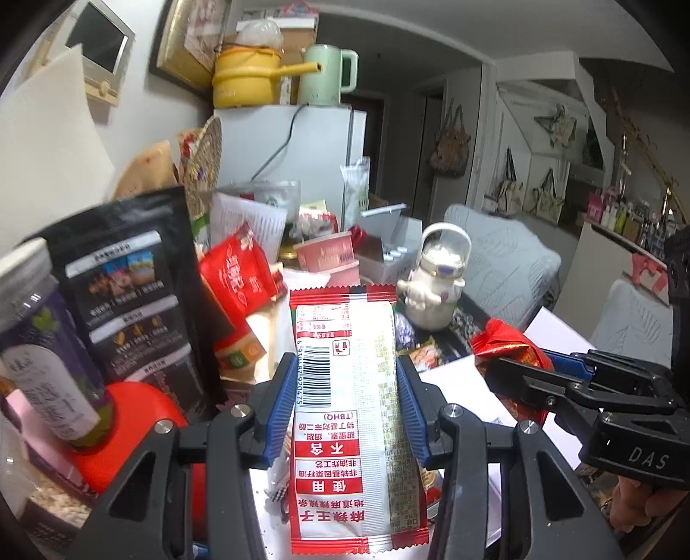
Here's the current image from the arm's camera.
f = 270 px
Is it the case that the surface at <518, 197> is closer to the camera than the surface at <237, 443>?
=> Nope.
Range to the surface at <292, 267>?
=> 40.9 cm.
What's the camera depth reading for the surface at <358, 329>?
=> 12.8 cm.
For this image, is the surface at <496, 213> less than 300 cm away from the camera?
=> Yep.
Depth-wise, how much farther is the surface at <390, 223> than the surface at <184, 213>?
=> 40.5 cm.
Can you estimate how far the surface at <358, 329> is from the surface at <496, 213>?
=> 207.2 cm.
